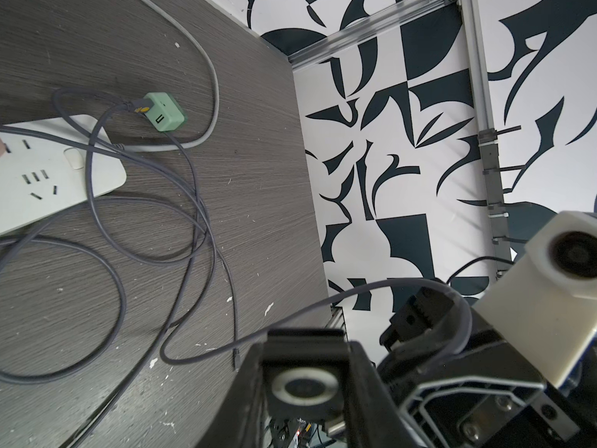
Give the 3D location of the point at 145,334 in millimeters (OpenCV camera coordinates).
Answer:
(-185, 124, 319)

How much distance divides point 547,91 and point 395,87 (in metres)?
0.318

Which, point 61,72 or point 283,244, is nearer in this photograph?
point 61,72

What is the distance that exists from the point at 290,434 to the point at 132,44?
0.670 meters

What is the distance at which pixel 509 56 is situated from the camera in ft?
1.821

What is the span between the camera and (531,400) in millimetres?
125

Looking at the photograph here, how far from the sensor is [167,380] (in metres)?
0.338

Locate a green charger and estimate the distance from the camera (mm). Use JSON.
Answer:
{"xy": [164, 112], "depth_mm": 324}

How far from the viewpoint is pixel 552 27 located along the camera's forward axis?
51.6 centimetres

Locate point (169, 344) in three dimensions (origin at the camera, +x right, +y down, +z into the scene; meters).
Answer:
(-0.168, 0.146, 0.345)

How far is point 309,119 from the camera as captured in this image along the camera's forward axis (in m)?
0.804

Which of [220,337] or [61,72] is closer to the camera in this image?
[61,72]

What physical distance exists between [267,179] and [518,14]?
0.638 m

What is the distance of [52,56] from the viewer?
25.9 cm

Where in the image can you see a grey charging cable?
[365, 288]

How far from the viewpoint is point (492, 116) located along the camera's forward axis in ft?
1.883

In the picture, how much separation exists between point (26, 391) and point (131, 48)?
0.364 m

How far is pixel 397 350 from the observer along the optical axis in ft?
0.363

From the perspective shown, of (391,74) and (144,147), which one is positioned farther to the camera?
(391,74)
